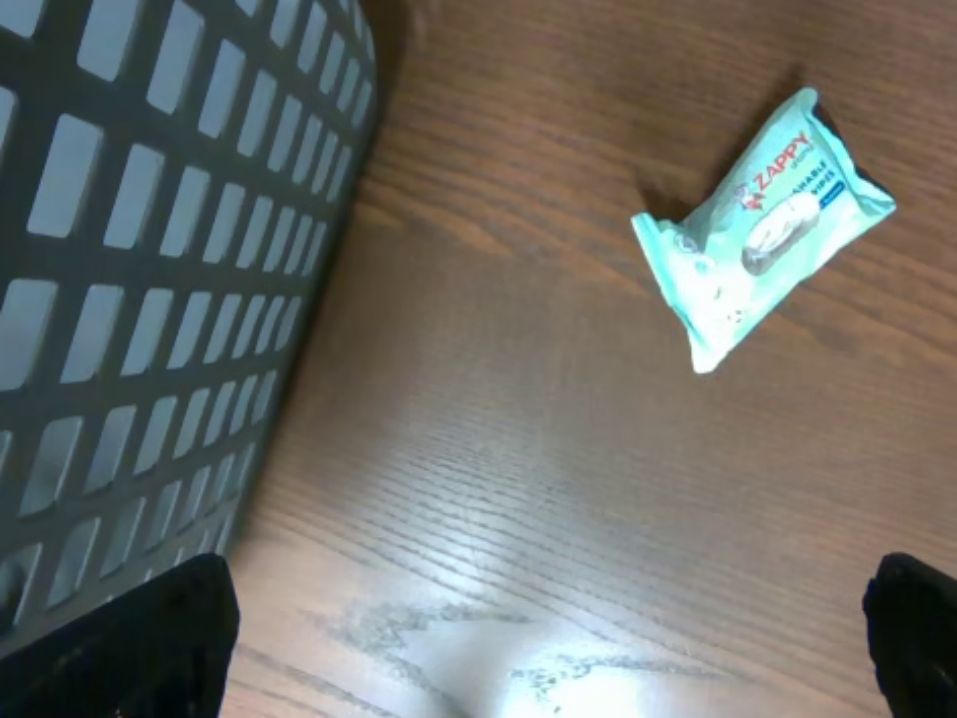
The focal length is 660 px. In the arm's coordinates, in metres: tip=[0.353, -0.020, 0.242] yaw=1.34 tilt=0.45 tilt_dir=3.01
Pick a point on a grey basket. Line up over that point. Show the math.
Grey basket: at (130, 128)
Going straight down, the gripper lands at: (567, 422)
Error right in the image ≈ -0.104 m
Error up in the image ≈ 0.089 m
Image right, in the arm's axes = (cos(yaw), sin(yaw)) = (cos(1.34), sin(1.34)) = (0.229, 0.973)
Image up, in the arm's axes = (-sin(yaw), cos(yaw)) = (-0.973, 0.229)
Move = error right × image right + error up × image up = -0.104 × (0.229, 0.973) + 0.089 × (-0.973, 0.229) = (-0.110, -0.081) m
New position = tip + move = (0.353, -0.020) + (-0.110, -0.081) = (0.243, -0.101) m
Length of the move = √((-0.110)² + (-0.081)²) = 0.137 m
Lined up before moving (within 0.02 m)? 0.137 ≥ 0.02, so no
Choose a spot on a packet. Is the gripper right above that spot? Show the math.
Packet: at (797, 199)
Going straight down, the gripper lands at: (567, 422)
Error right in the image ≈ 0.103 m
Error up in the image ≈ 0.106 m
Image right, in the arm's axes = (cos(yaw), sin(yaw)) = (cos(1.34), sin(1.34)) = (0.229, 0.973)
Image up, in the arm's axes = (-sin(yaw), cos(yaw)) = (-0.973, 0.229)
Move = error right × image right + error up × image up = 0.103 × (0.229, 0.973) + 0.106 × (-0.973, 0.229) = (-0.080, 0.124) m
New position = tip + move = (0.353, -0.020) + (-0.080, 0.124) = (0.273, 0.104) m
Length of the move = √((-0.080)² + 0.124²) = 0.148 m
Lined up (within 0.02 m)? 0.148 ≥ 0.02, so no
